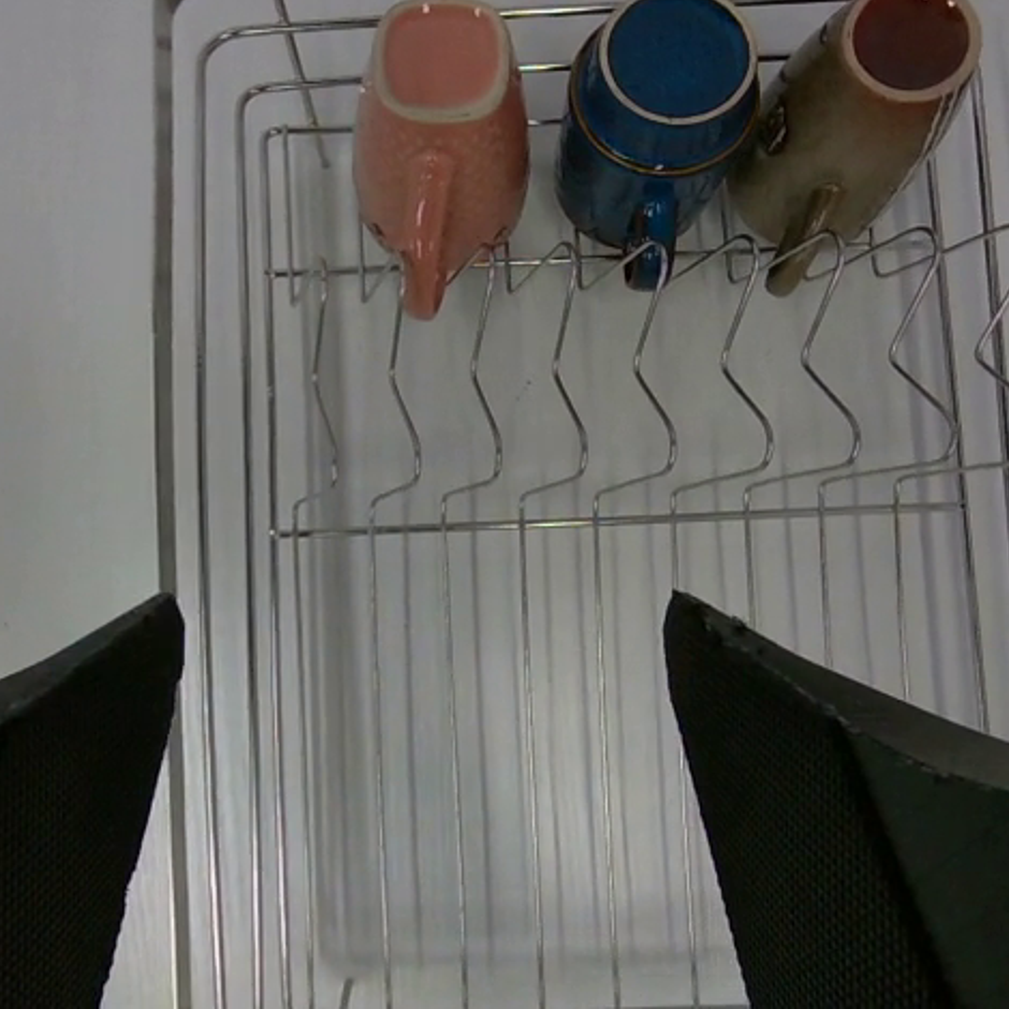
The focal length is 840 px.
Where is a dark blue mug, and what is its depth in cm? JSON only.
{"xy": [660, 119], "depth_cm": 26.5}
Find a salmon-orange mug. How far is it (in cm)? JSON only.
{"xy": [441, 159], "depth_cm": 26.7}
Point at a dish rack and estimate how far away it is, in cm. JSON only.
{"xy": [436, 524], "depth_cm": 36.2}
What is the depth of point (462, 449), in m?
0.364
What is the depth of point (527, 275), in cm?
36.7
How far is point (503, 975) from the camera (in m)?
0.347
